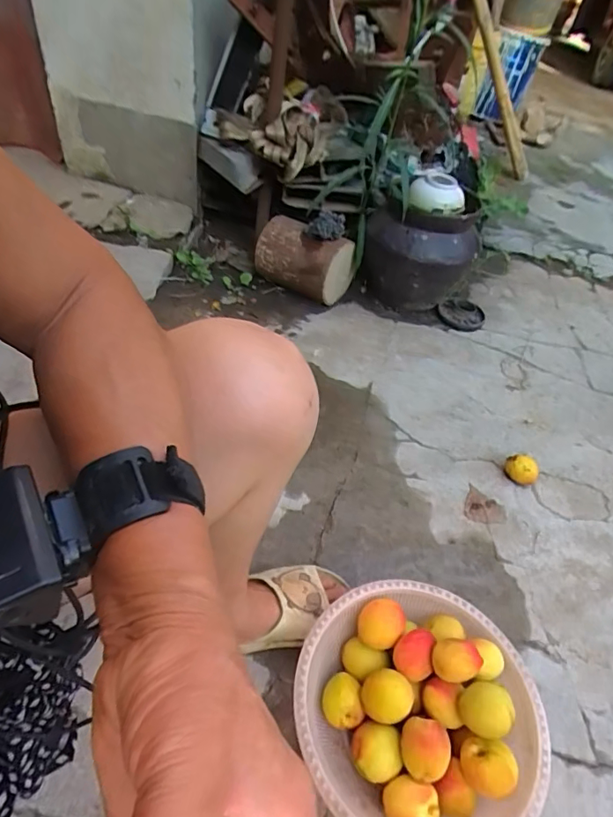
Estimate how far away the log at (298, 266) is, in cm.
115.7
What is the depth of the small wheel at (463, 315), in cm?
127.9
